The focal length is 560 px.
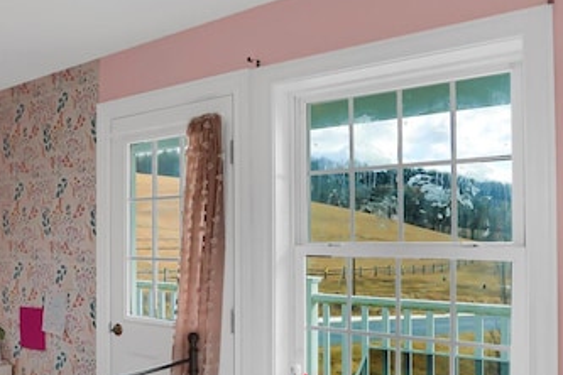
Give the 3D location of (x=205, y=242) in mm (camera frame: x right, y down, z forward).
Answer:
(-345, 247, 2480)

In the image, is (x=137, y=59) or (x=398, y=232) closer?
(x=398, y=232)

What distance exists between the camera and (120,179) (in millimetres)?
3005

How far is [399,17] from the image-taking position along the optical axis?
2235mm

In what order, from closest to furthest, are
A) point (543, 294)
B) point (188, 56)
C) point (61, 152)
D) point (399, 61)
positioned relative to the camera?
point (543, 294) → point (399, 61) → point (188, 56) → point (61, 152)

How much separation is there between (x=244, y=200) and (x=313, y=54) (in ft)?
2.18

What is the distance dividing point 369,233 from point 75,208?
5.81ft

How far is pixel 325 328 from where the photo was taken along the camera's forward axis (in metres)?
2.42

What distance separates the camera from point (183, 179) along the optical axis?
2.84 m

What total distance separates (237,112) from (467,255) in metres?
1.12

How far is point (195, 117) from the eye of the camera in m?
2.66

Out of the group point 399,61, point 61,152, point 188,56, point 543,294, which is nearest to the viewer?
point 543,294

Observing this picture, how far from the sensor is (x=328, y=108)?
252cm

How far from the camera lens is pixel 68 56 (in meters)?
3.09

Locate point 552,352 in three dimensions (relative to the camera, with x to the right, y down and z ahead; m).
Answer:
(0.83, 0.52, 1.84)

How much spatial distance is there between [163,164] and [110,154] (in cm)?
34

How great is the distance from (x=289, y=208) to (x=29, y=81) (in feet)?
6.90

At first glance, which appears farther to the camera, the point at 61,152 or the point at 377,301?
the point at 61,152

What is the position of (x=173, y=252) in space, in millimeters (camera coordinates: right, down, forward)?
(-562, 336, 2830)

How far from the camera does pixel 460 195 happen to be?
2.22 m

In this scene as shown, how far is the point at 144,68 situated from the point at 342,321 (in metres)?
1.62

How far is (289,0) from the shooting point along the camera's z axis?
2478mm

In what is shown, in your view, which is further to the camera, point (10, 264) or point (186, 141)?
point (10, 264)
